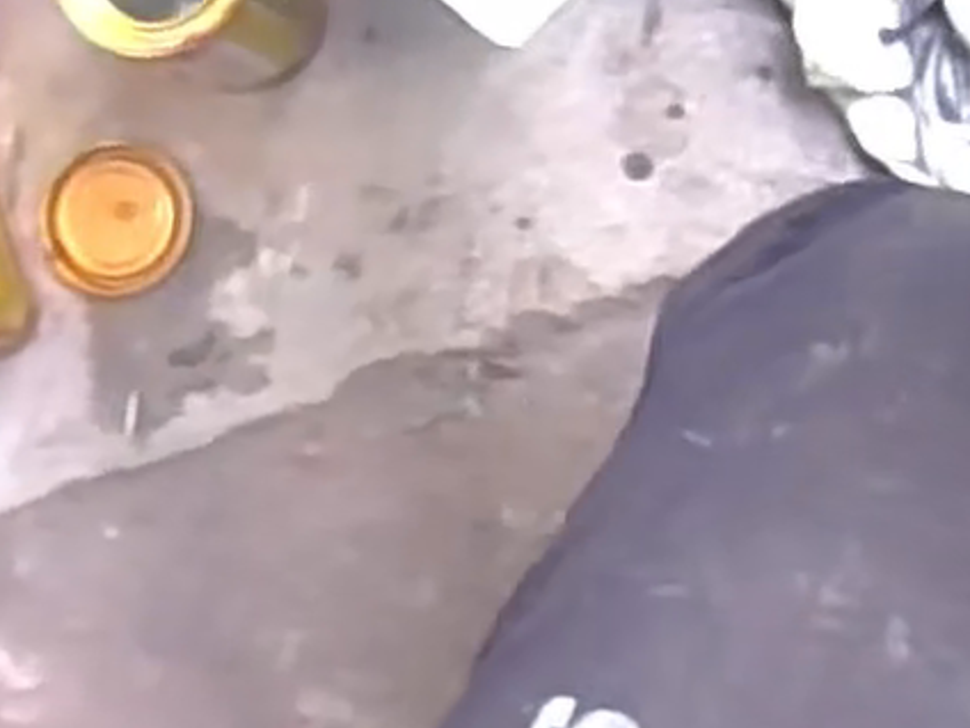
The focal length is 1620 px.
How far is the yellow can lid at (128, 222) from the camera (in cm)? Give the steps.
Edges: (118, 144), (118, 298)
Actual size: about 6.8 cm
Apparent size = 298 - 144 = 154 px
Depth = focal length * actual size / apparent size = 1620 * 6.8 / 154 = 71.5 cm
